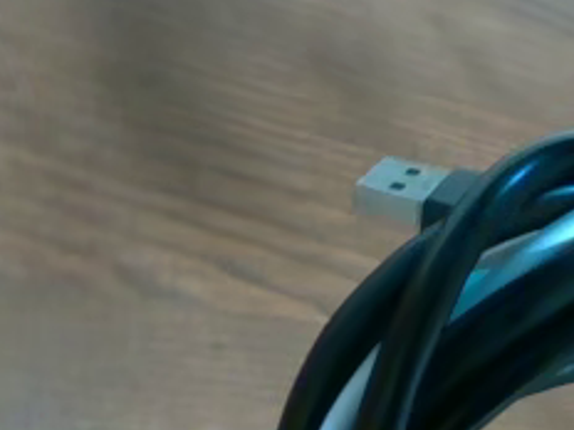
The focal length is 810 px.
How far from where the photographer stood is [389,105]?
41.4cm

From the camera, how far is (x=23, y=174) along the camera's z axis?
0.33 meters

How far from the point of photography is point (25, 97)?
340 millimetres

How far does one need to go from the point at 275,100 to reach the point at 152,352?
0.13 meters

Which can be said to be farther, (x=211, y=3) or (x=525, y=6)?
(x=525, y=6)

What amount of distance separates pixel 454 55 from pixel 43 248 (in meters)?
0.24

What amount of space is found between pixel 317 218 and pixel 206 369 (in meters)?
0.09

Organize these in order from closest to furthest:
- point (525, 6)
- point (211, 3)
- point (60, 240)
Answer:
1. point (60, 240)
2. point (211, 3)
3. point (525, 6)

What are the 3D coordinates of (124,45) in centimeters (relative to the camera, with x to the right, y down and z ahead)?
(-7.2, -7.6, 36.3)

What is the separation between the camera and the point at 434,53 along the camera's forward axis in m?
0.43

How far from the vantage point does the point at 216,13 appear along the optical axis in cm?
38.7

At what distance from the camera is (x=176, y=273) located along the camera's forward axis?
13.66 inches

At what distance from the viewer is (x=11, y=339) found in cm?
31.4

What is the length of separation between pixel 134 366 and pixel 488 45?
0.27m

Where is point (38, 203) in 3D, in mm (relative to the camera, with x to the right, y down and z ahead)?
(-101, -4, 331)

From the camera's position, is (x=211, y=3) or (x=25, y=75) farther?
(x=211, y=3)

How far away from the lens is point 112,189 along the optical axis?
1.132 ft

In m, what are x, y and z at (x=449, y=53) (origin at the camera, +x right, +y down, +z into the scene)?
(0.089, -0.089, 0.439)

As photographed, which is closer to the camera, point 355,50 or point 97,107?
point 97,107

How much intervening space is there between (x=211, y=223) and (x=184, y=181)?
2.2 centimetres

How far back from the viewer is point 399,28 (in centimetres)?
42.9

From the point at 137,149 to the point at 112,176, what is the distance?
1.7 centimetres

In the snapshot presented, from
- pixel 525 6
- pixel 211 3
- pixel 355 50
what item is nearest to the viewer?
pixel 211 3
